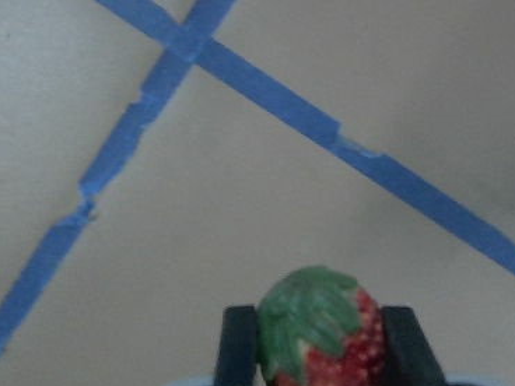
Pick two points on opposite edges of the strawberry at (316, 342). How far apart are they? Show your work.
Physical size ≈ 2.7 cm
Opposite edges: (259, 342), (384, 342)
Size in the image = 384 − 259 = 125 px
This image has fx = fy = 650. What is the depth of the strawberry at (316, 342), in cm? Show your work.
Depth = focal length × physical size / size in the image = 650 × 2.7 / 125 = 14.0 cm
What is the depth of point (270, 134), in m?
0.205
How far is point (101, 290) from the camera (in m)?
0.223
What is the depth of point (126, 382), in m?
0.234
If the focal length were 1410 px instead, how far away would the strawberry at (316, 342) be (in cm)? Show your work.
Depth = focal length × physical size / size in the image = 1410 × 2.7 / 125 = 30.5 cm
